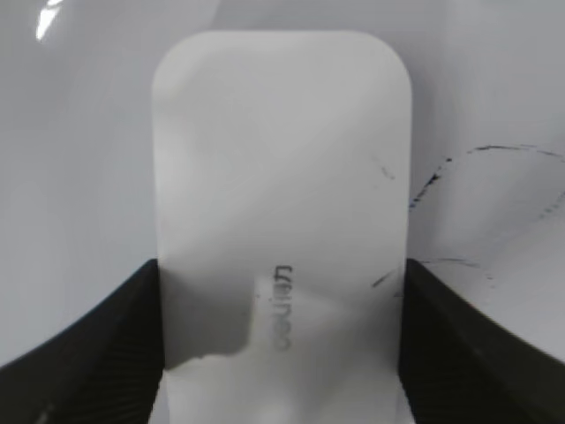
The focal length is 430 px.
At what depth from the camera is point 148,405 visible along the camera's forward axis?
3.94 inches

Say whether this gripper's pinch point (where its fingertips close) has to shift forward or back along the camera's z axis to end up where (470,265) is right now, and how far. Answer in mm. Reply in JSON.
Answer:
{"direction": "forward", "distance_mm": 21}

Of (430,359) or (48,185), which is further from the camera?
(48,185)

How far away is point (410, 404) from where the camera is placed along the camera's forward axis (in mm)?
106

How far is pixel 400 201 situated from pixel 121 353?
6.9 centimetres

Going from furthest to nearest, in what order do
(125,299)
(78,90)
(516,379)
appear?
(78,90) → (125,299) → (516,379)

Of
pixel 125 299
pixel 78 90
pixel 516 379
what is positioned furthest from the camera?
pixel 78 90

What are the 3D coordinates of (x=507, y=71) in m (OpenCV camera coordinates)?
(0.065, -0.036, 0.127)

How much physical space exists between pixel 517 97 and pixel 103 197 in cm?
13.1

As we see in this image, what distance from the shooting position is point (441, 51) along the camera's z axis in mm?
127

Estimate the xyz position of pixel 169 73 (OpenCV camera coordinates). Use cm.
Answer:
(-2.7, -2.8, 10.1)

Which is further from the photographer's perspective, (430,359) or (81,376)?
(430,359)

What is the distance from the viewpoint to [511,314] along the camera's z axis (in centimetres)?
14.5

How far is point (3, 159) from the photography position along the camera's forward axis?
0.14 metres

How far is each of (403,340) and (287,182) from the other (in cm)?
4.9

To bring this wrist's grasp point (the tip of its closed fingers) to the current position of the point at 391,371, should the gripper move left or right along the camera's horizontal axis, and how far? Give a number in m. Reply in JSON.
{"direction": "right", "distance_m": 0.028}

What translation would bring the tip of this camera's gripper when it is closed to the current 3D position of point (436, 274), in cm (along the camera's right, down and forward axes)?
(5.1, 0.0, 2.2)

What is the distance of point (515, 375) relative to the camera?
6.8 cm

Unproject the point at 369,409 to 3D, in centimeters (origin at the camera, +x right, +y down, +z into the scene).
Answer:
(2.2, 5.5, 11.2)

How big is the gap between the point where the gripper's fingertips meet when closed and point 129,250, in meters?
0.06

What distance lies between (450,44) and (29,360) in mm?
127

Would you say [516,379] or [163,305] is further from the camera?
[163,305]

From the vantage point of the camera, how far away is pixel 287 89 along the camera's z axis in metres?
0.10

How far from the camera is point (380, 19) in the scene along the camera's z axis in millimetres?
126

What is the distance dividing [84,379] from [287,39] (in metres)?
0.08

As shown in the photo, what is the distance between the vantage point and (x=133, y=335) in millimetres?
89

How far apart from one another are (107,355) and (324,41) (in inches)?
3.08
